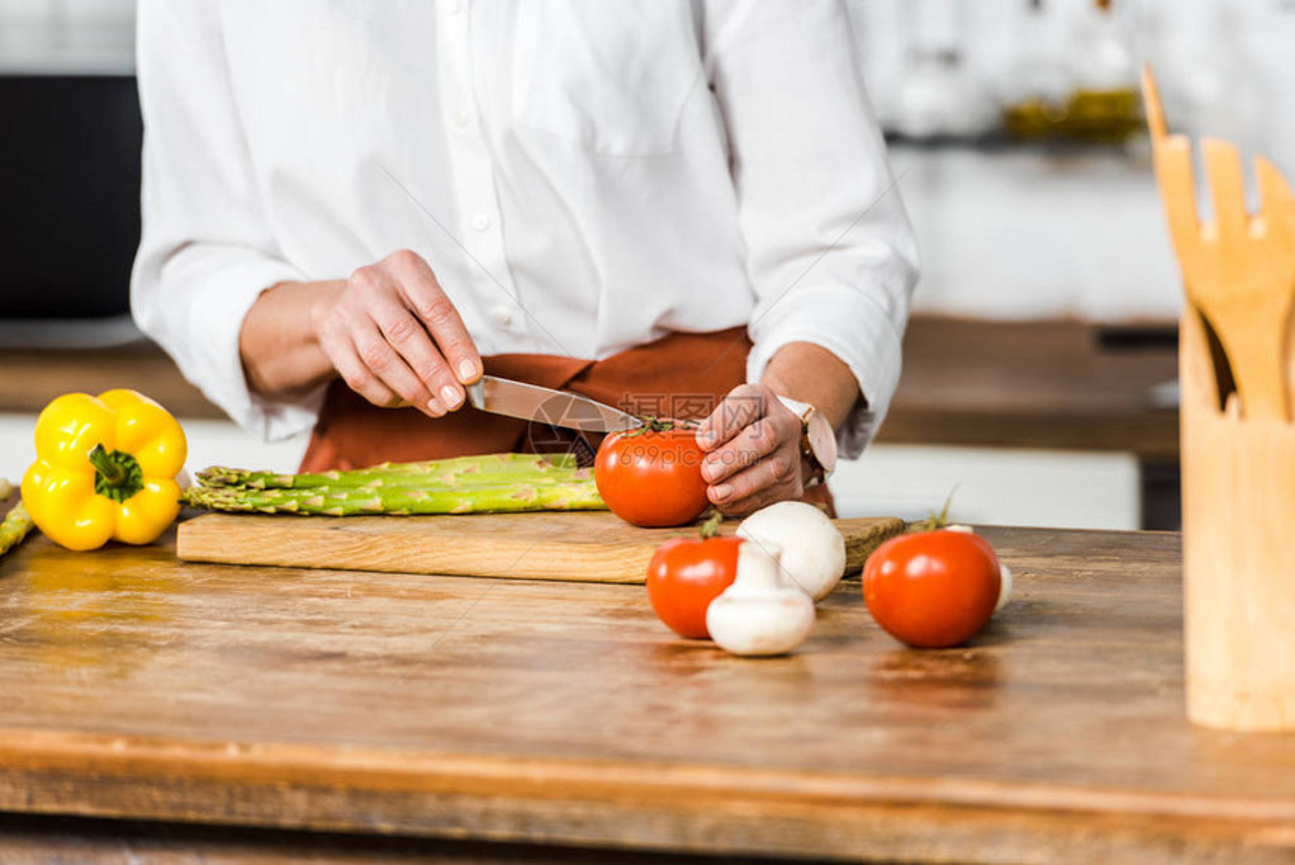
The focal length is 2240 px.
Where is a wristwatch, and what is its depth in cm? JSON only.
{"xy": [813, 440], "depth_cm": 117.3}
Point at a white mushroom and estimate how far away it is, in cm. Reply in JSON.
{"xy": [759, 608], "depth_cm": 95.3}
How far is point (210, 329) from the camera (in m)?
1.277
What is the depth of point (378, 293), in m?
1.159
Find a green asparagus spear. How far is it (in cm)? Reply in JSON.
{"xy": [401, 499], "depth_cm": 117.3}
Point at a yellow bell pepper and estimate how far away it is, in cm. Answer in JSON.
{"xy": [104, 470], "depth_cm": 116.7}
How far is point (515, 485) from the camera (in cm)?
118.4
